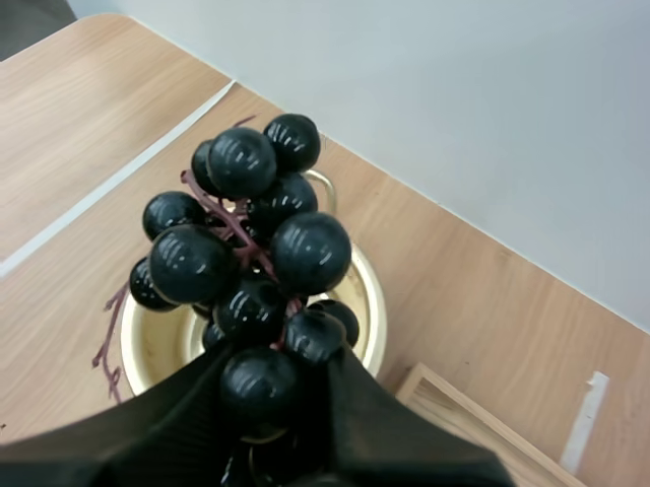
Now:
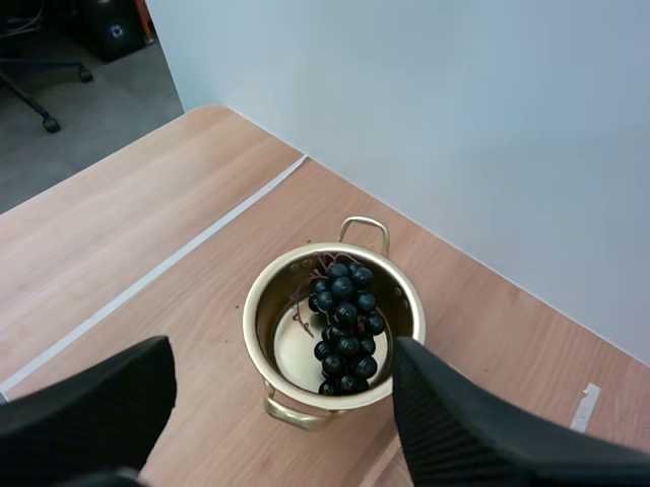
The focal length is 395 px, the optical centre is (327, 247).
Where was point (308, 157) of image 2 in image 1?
[236, 83]
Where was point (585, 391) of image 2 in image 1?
[590, 382]
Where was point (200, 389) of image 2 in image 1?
[84, 414]
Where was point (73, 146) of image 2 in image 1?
out of view
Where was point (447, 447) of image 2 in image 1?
on the gripper
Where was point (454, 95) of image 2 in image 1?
out of view
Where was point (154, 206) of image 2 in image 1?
[24, 157]
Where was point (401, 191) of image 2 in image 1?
[358, 125]
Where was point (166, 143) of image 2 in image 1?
[41, 67]
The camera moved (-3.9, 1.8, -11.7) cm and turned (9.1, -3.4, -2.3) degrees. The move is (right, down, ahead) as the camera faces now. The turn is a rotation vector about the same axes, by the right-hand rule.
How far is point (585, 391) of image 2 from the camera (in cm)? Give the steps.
In image 1: (590, 382)
Lens distortion: small
Corrected for the turn = (590, 382) rotated by (-9.1, 3.4, 2.3) degrees = (640, 478)
Shift in y = 478 - 391 = 87 px
Pixels from centre = 478 - 247 = 231 px
Depth = (focal length * move down - pixels from centre * move ahead) / shift = (395 * 1.8 - 231 * (-11.7)) / 87 = (711 - (-2702.7)) / 87 = 3413.7 / 87 = 39.2 cm
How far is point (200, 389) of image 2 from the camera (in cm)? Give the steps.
In image 1: (84, 414)
Lens distortion: small
Corrected for the turn = (84, 414) rotated by (-9.1, 3.4, 2.3) degrees = (89, 476)
Shift in x = 89 - 200 = -111 px
Pixels from centre = 89 - 327 = -238 px
Depth = (focal length * move right - pixels from centre * move ahead) / shift = (395 * (-3.9) - (-238) * (-11.7)) / (-111) = (-1540.5 - 2784.6) / (-111) = -4325.1 / (-111) = 39.0 cm
